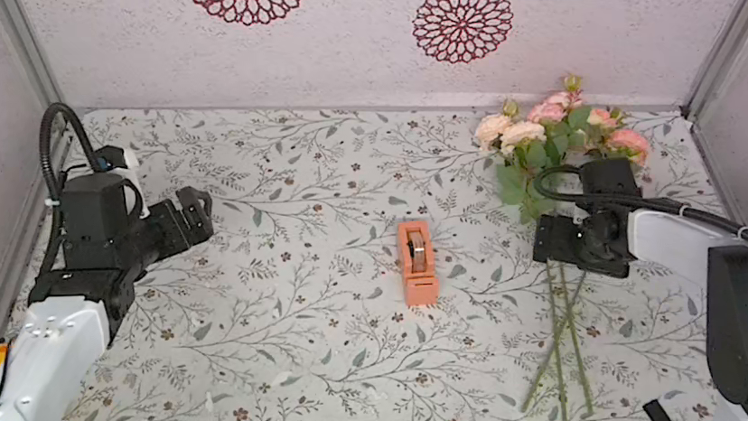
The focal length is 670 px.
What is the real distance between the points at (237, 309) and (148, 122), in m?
0.43
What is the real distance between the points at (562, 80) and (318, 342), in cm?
64.2
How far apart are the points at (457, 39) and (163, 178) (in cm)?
56.2
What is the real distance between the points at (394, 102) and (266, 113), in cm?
24.2
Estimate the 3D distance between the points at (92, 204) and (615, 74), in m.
0.97
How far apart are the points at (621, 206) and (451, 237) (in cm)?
35.0
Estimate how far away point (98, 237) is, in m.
0.66
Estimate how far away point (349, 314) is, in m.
0.98
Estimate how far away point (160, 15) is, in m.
1.12
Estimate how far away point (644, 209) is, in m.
0.73
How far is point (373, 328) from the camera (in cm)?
96.3
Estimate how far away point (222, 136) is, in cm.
120.4
